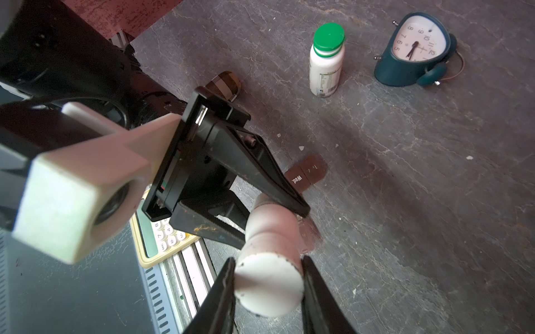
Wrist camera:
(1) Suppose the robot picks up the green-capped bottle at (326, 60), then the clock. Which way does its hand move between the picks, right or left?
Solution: right
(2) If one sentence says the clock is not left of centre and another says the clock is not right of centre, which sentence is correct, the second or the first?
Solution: the first
